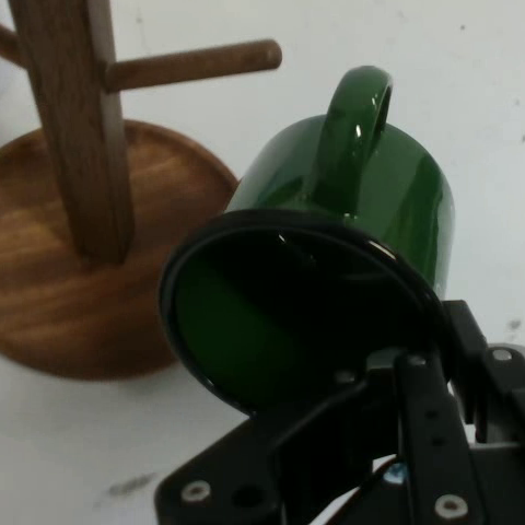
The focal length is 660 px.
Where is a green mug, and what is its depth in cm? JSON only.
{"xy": [319, 270], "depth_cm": 24.2}
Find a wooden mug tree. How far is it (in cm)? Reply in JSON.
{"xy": [67, 300], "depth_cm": 29.6}
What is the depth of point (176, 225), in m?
0.328
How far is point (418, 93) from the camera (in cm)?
43.0
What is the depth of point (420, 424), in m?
0.117
